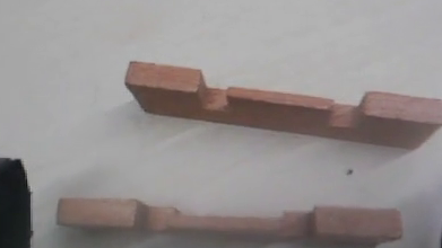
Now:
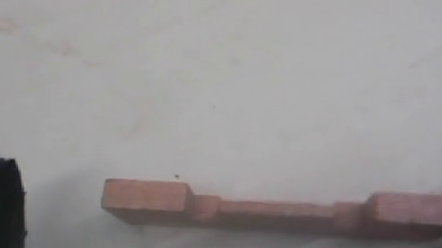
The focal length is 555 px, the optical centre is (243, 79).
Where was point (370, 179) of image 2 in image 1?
[340, 81]
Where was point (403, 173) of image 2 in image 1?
[370, 75]
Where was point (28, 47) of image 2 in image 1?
out of view
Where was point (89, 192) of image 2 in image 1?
[89, 90]
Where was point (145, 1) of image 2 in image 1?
out of view
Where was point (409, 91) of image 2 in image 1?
[380, 5]
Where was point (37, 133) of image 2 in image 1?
[41, 39]
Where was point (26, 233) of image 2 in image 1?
on the gripper
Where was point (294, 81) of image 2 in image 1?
out of view
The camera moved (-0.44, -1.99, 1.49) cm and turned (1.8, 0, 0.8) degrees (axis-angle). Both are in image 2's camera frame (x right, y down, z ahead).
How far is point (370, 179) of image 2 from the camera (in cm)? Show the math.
In image 1: (340, 81)
Lens distortion: small
With the camera's turn undone = (340, 81) rotated by (-1.8, 0, -0.8) degrees = (340, 97)
Disparity in y = 97 - 179 = -82 px
Pixels from centre = 97 - 79 = 18 px
Depth = (focal length * move down - pixels from centre * move ahead) / disparity = (555 * (-1.99) - 18 * 1.49) / (-82) = (-1104.45 - 26.82) / (-82) = -1131.27 / (-82) = 13.8 cm
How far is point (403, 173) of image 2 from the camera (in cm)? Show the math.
In image 1: (370, 75)
Lens distortion: small
With the camera's turn undone = (370, 75) rotated by (-1.8, 0, -0.8) degrees = (370, 91)
Disparity in y = 91 - 173 = -82 px
Pixels from centre = 91 - 79 = 12 px
Depth = (focal length * move down - pixels from centre * move ahead) / disparity = (555 * (-1.99) - 12 * 1.49) / (-82) = (-1104.45 - 17.88) / (-82) = -1122.33 / (-82) = 13.7 cm
